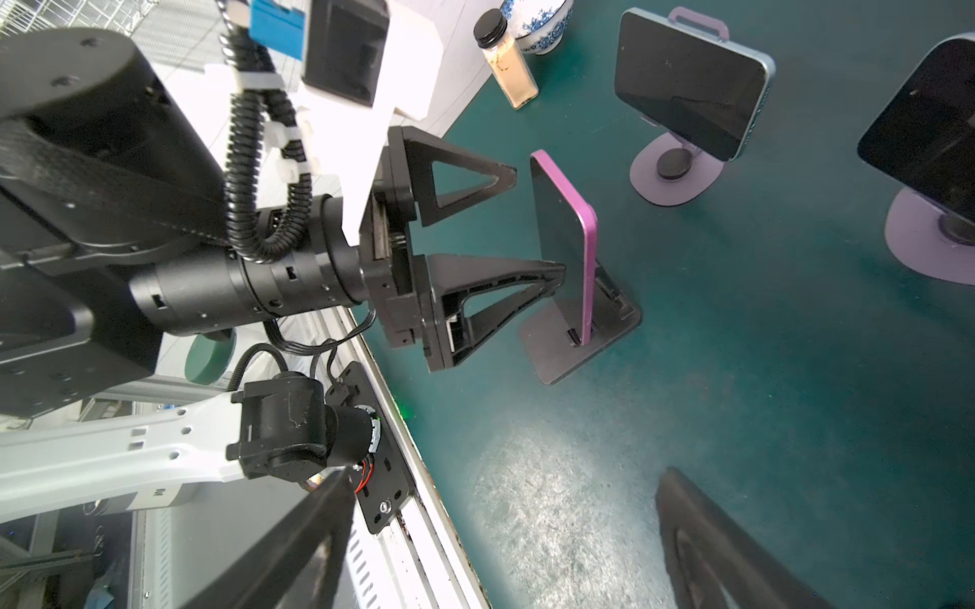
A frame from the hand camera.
Taking the phone stand at pixel 912,218 as the reference point, is the pink phone to the right or to the left in the picture?
a) left b) right
a
Hey, if I want the gripper to line up with the phone stand at pixel 912,218, should it head down or up in the picture?
a) up b) down
a
